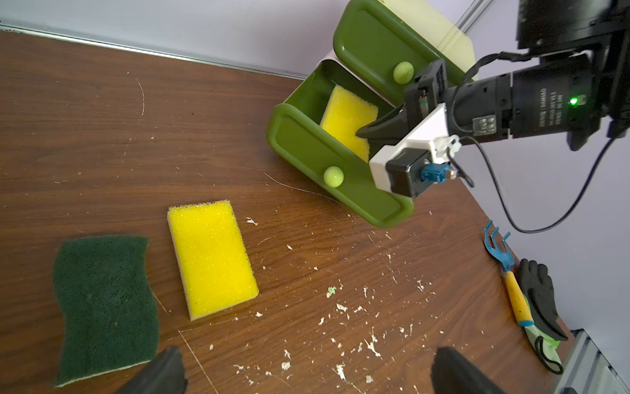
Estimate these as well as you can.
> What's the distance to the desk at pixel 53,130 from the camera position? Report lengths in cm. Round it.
Maybe 29 cm.
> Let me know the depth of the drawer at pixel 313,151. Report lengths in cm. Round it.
Roughly 31 cm.
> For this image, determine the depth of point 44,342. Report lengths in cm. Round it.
Point 44,342 sits about 20 cm away.
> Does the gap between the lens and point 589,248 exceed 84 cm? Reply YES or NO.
NO
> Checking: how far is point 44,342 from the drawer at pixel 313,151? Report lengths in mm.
It's about 292 mm.
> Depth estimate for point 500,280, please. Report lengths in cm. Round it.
Depth: 56 cm.
